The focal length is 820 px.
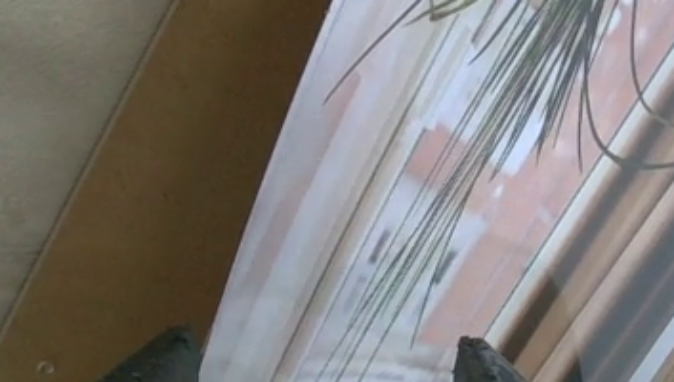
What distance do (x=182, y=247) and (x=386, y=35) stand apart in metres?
0.077

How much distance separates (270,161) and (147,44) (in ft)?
0.150

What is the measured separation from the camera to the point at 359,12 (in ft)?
0.674

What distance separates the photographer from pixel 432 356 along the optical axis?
0.281 m

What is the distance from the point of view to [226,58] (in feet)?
0.659

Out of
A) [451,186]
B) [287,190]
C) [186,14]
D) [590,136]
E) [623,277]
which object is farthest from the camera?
[623,277]

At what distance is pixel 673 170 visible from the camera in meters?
0.310

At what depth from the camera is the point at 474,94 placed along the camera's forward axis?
239mm

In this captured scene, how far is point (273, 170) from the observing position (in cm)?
21.0

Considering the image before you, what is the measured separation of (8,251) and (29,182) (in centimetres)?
1.8

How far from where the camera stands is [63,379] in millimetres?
215

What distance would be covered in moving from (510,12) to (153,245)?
0.118 meters

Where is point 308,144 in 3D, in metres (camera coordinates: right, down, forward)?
(-0.007, -0.012, 0.213)

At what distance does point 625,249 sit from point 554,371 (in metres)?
0.057

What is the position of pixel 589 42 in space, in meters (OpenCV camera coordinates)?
(0.080, -0.047, 0.257)

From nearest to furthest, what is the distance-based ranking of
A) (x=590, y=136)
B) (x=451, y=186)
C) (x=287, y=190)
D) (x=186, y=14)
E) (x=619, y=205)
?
1. (x=186, y=14)
2. (x=287, y=190)
3. (x=451, y=186)
4. (x=590, y=136)
5. (x=619, y=205)

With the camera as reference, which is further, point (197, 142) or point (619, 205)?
point (619, 205)

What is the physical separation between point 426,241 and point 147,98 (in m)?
0.101

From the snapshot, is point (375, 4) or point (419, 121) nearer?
point (375, 4)

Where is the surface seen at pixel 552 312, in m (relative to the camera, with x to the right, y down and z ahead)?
(0.082, 0.046, 0.309)

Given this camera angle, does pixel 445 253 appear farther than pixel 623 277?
No

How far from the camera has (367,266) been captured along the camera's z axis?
24.4 cm

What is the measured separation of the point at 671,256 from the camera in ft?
1.104
